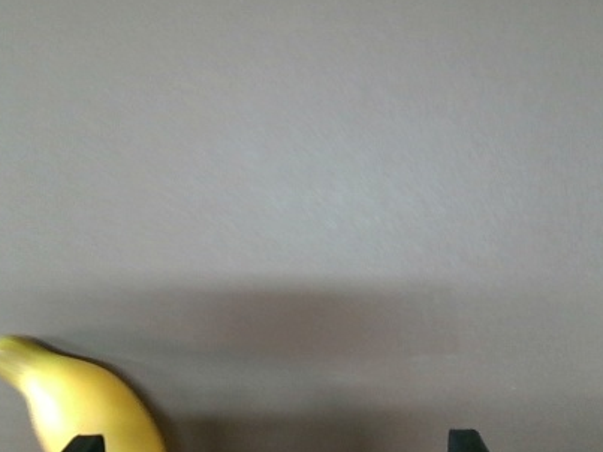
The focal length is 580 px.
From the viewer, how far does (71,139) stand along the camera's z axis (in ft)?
0.841

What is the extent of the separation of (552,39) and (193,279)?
0.190m

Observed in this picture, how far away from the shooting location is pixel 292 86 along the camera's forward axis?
0.254 metres

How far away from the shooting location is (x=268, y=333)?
25.2 cm

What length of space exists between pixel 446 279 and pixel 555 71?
4.08 inches

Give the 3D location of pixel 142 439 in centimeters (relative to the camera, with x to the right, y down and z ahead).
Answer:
(-6.4, 8.5, 23.3)

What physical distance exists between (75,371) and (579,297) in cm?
21.6

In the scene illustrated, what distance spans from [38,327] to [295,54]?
164mm

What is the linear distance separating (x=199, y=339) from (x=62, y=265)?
0.068m

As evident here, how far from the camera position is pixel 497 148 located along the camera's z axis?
0.825 feet

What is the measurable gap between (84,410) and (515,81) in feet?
0.743

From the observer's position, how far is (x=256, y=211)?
0.831 ft

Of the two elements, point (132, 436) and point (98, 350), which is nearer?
point (132, 436)

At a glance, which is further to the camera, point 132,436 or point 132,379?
point 132,379

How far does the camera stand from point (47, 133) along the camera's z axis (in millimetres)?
257

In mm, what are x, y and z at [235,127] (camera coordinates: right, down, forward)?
(-29, -43, 254)

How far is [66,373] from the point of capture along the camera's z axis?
23.8 centimetres

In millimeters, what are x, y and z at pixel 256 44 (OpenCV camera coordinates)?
(-20, -80, 255)

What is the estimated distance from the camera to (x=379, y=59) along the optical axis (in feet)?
0.832

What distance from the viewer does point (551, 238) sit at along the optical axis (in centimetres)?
25.0

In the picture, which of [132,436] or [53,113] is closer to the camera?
[132,436]
